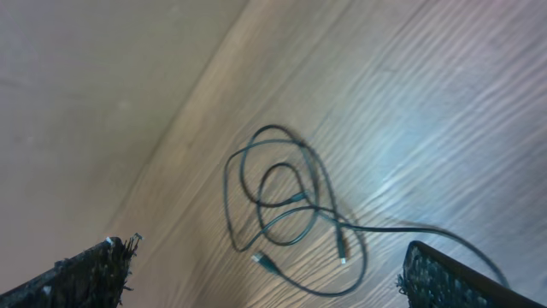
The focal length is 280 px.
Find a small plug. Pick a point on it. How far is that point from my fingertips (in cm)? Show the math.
Where the fingertips would meet: at (270, 254), depth ≈ 9.5 cm
Small plug: at (259, 257), depth ≈ 44.8 cm
Ahead = object depth - fingertip depth = 44.8 - 9.5 = 35.3 cm
Right of the fingertips ≈ -1.9 cm
Down from the fingertips ≈ 13.4 cm
Total distance = sqrt(ahead^2 + right^2 + down^2) = sqrt(35.3^2 + (-1.9)^2 + 13.4^2) = 37.8 cm
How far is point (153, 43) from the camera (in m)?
0.44
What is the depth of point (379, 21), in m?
0.36
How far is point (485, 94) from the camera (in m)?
0.29
